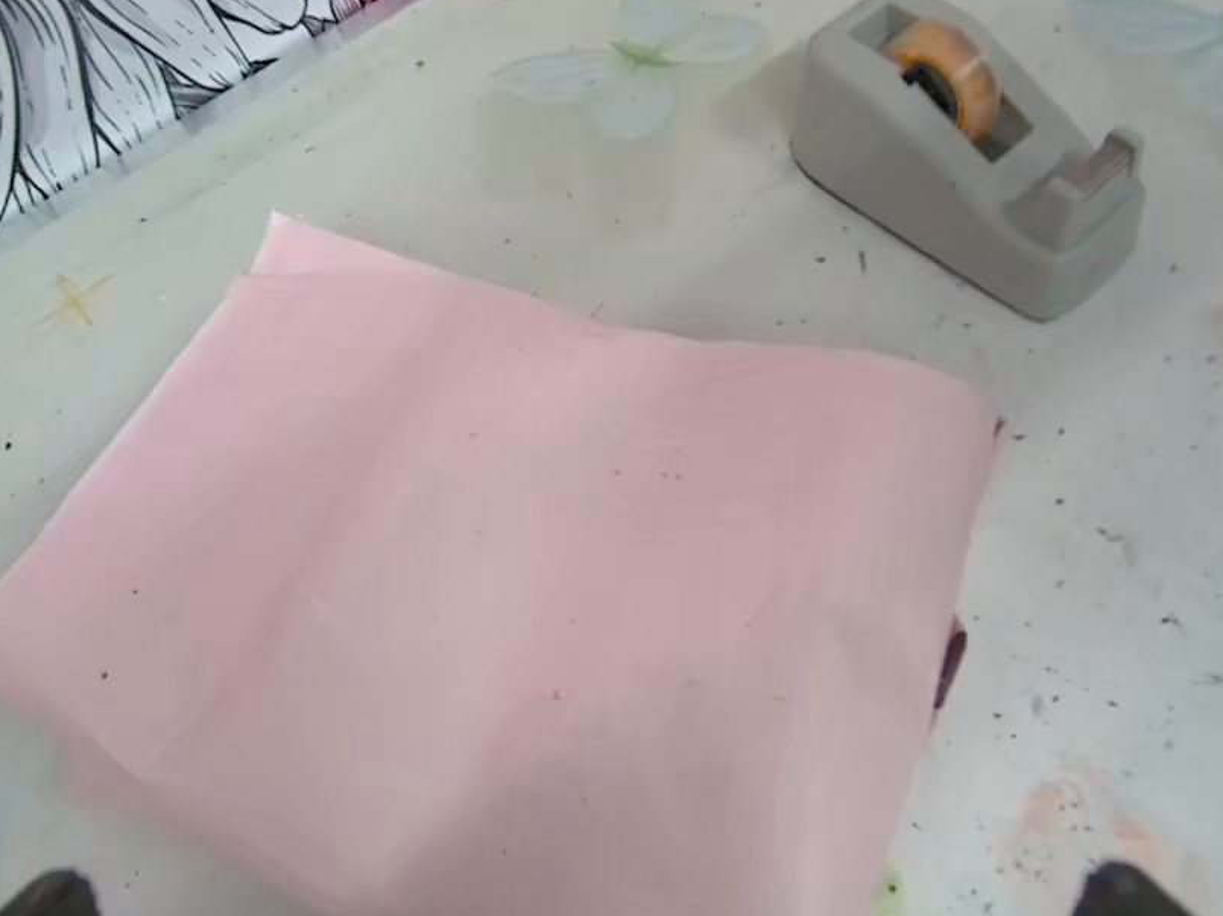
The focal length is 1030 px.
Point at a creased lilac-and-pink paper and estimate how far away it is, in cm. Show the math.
Position in the image: (480, 608)
Edge pixels: (32, 547), (910, 769)
Apparent size = √((910 - 32)² + (769 - 547)²) = 906 px
Physical size ≈ 20.4 cm
Distance from the camera = focal length · physical size / apparent size = 1030 · 20.4 / 906 = 23.2 cm
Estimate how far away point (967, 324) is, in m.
0.341
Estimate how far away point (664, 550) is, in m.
0.221
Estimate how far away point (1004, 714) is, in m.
0.268
